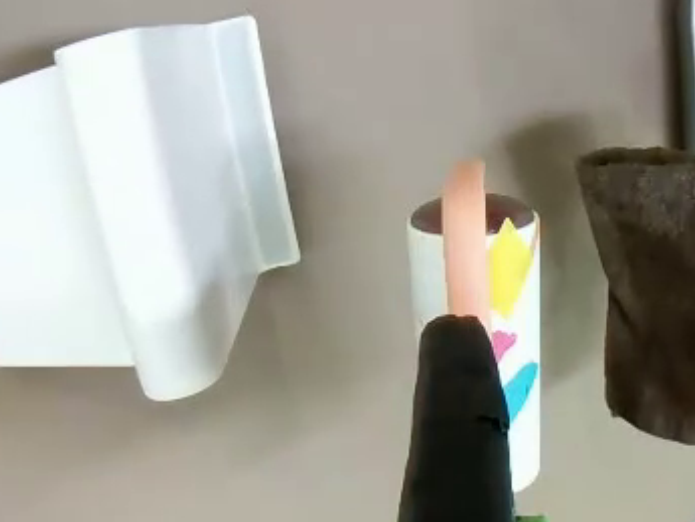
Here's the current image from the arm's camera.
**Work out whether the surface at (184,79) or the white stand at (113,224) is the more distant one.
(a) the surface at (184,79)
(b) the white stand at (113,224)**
a

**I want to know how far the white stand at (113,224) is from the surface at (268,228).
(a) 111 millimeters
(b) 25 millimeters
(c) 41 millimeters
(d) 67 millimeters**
a

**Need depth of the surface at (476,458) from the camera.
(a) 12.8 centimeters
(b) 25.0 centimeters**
a

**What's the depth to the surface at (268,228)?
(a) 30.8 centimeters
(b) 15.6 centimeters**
a

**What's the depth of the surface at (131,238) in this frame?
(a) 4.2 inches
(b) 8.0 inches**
b

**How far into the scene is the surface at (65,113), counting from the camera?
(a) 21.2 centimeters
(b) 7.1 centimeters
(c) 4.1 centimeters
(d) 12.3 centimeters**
a

